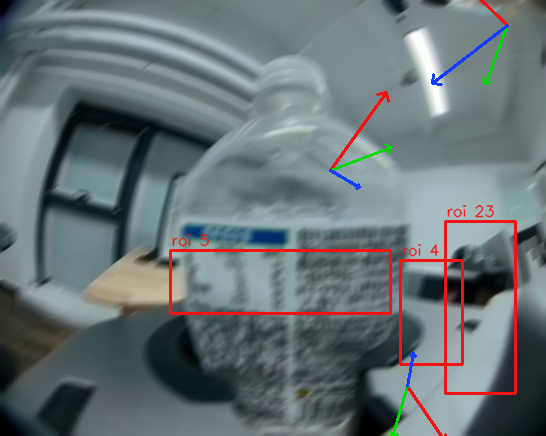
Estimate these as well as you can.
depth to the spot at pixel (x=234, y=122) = 1.21 m
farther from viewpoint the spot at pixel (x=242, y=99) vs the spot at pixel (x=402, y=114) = The spot at pixel (x=402, y=114)
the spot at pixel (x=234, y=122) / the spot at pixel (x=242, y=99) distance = 0.26 m
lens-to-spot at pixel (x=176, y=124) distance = 1.08 m
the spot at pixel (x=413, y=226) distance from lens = 1.91 m
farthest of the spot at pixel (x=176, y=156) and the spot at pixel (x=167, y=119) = The spot at pixel (x=176, y=156)
